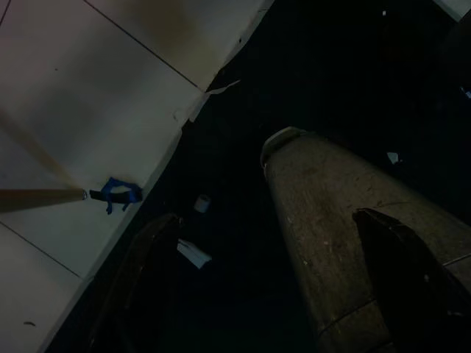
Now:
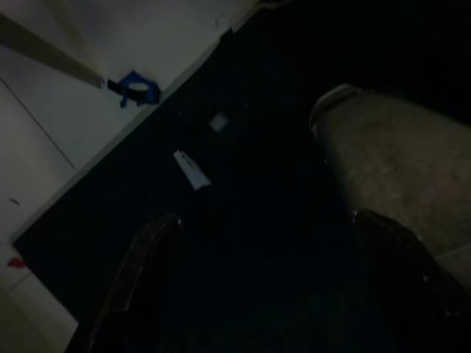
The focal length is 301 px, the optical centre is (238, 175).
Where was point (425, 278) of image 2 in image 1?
on the gripper
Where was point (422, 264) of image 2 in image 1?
on the gripper
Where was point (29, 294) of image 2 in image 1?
out of view
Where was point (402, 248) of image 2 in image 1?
on the gripper
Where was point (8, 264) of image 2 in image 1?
out of view
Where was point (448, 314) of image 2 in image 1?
on the gripper
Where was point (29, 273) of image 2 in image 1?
out of view
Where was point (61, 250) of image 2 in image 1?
out of view
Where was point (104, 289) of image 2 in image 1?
on the gripper
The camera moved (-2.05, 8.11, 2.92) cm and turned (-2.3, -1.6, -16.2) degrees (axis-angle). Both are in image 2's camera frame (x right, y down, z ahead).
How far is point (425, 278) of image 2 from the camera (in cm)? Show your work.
Match in image 1: it moves with the camera, so can't triangulate
Depth by eye ≈ 7.0 cm
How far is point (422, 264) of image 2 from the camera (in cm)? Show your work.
Match in image 1: it moves with the camera, so can't triangulate
Depth by eye ≈ 7.3 cm
